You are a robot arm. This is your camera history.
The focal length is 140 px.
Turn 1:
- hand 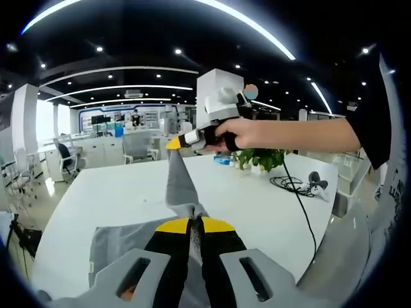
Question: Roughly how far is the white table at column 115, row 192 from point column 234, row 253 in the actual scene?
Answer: around 0.69 meters

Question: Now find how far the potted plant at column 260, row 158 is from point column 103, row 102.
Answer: around 6.48 meters

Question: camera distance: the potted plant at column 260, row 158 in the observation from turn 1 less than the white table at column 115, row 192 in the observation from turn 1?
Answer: no

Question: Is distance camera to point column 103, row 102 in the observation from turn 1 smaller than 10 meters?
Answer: yes

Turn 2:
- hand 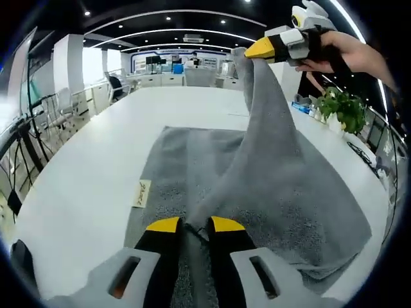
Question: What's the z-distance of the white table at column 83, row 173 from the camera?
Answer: around 0.15 meters

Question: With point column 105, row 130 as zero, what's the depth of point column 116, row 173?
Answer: around -0.10 meters

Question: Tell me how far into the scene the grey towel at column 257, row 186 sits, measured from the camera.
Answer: around 0.15 meters

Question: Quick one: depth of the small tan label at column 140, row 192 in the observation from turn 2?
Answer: around 0.14 meters

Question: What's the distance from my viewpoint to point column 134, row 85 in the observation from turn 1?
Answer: around 4.31 meters

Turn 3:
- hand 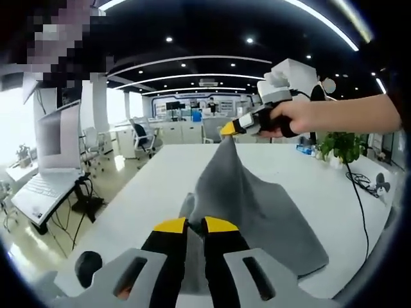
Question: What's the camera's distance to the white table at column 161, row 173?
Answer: around 0.61 meters

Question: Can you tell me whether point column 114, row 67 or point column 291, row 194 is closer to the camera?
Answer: point column 291, row 194

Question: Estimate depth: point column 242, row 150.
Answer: around 0.92 meters

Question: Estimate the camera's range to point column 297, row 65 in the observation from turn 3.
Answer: around 2.26 meters

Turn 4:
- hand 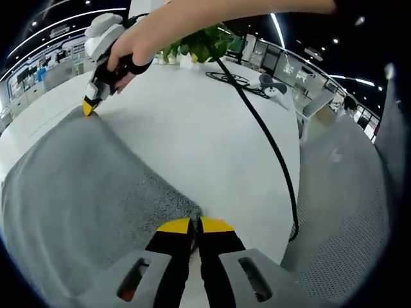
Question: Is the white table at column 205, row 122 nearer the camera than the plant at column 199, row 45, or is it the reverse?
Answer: the white table

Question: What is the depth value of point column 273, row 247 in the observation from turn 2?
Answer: around 0.09 meters

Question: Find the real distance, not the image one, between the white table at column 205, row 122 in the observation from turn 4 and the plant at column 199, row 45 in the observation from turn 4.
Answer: around 0.46 meters

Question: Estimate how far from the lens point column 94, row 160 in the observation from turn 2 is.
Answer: around 0.18 meters

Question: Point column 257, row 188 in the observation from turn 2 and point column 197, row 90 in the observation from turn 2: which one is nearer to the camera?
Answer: point column 257, row 188 in the observation from turn 2

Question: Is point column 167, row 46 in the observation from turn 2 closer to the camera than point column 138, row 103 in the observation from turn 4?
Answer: no

